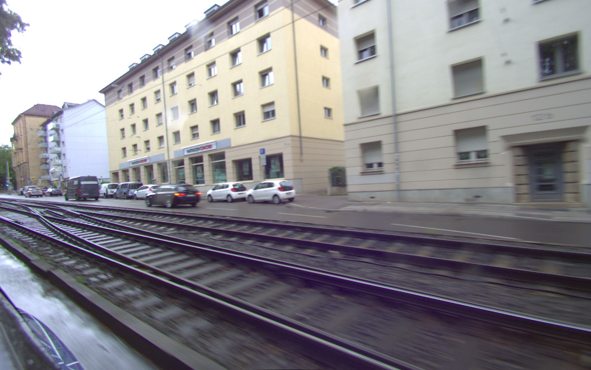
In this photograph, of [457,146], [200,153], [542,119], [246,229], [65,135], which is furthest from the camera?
[65,135]

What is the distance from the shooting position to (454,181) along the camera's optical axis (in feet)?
46.4

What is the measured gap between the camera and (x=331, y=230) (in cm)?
806

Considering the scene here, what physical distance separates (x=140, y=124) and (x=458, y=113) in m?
39.3

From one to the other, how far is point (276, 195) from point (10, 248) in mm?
13674

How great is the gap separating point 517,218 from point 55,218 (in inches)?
824

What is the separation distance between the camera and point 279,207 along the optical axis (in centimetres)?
1793

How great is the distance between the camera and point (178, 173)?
36.6 metres

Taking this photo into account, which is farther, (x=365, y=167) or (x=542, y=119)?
(x=365, y=167)

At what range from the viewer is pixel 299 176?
25.0 metres

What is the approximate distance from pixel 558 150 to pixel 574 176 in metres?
1.24

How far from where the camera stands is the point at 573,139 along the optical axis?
38.0ft

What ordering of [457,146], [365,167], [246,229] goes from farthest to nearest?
[365,167] > [457,146] > [246,229]

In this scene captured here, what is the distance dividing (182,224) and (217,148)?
69.3 feet

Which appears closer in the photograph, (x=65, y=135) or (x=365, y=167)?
(x=365, y=167)

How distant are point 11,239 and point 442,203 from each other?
16202mm

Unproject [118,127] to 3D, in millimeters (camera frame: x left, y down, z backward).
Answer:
(25963, -8296, -46219)

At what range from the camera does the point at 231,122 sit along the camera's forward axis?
29014 mm

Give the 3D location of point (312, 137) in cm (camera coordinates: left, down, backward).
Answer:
(-192, -394, -2674)

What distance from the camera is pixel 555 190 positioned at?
12400mm

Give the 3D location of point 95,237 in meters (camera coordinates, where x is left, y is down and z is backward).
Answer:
(6.03, 1.60, -9.46)

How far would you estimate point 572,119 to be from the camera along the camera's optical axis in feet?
37.6

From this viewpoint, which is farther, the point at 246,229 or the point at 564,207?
the point at 564,207
